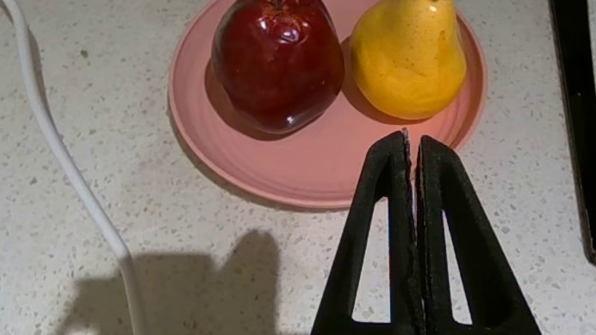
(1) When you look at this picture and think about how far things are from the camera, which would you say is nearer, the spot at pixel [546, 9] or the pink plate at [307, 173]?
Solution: pink plate at [307, 173]
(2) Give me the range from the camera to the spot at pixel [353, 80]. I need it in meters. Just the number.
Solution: 0.344
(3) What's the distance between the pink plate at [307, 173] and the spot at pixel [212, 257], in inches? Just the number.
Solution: 2.9
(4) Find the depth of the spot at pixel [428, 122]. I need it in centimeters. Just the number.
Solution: 34.9
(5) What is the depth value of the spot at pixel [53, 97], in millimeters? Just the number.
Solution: 395
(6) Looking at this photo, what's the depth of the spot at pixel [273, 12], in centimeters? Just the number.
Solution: 29.4
